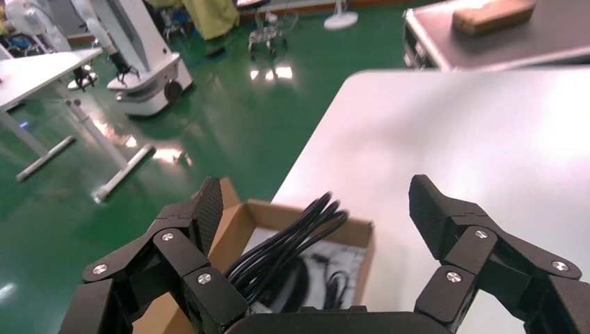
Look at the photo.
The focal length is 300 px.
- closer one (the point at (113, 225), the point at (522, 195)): point at (522, 195)
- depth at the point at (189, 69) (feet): 9.0
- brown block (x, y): (486, 27)
